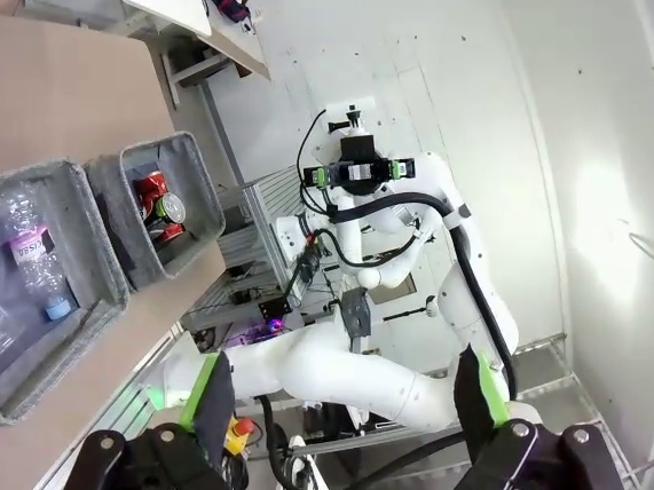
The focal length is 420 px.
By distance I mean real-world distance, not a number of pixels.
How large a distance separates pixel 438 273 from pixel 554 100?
184.7cm

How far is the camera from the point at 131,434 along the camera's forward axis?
2.256ft

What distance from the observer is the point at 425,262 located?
3.703 meters

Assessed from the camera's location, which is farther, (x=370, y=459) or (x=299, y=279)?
(x=370, y=459)

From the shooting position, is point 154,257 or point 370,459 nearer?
point 154,257

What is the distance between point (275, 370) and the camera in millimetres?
773

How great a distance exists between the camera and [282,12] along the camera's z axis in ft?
10.296

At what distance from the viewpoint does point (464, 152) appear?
3323 mm

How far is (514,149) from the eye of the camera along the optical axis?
127.89 inches

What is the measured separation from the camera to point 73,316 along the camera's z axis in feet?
1.576

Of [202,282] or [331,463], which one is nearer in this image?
[202,282]

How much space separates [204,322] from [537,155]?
116.32 inches

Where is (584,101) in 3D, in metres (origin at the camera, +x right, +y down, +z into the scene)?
(1.633, -0.918, 2.172)

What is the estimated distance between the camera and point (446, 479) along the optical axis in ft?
8.972

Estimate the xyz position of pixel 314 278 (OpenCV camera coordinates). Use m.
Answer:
(-0.069, 0.187, 2.293)

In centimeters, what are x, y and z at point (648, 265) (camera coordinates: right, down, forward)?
(187.0, 10.6, 189.8)

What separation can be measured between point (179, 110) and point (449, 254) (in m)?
2.607

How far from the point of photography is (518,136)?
10.537 feet

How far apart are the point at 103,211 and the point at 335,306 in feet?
6.661

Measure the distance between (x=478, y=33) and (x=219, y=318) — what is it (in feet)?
9.743

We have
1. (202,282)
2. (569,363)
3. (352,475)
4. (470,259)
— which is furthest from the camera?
(569,363)

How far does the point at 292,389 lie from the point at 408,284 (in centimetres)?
242.6

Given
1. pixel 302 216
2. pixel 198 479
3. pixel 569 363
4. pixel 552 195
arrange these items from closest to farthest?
pixel 198 479 → pixel 302 216 → pixel 552 195 → pixel 569 363
